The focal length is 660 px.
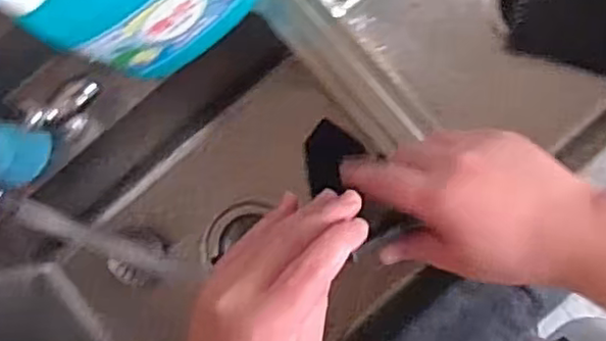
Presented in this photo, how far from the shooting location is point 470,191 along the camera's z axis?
364 mm

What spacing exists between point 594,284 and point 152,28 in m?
0.359

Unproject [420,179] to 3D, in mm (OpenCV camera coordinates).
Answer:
(72, 4, 389)

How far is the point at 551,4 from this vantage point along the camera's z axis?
72.1 cm

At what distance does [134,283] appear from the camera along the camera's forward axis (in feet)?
2.713

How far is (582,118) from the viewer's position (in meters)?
0.718

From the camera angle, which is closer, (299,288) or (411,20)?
(299,288)

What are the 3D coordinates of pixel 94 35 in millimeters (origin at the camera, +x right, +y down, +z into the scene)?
(-141, -96, 477)

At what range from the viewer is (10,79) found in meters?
0.619

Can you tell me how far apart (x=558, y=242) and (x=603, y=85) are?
445mm

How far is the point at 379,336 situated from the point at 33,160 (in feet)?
1.104

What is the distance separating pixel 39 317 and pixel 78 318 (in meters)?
0.043

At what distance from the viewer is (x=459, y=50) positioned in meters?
0.759

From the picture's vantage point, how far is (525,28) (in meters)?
0.735

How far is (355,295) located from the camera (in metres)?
0.782

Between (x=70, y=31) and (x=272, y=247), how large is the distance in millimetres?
211

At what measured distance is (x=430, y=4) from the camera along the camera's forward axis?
0.765 m

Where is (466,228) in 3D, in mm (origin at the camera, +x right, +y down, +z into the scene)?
(93, 32, 365)

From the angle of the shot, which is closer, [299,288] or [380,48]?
[299,288]

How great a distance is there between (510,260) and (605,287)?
0.166 feet
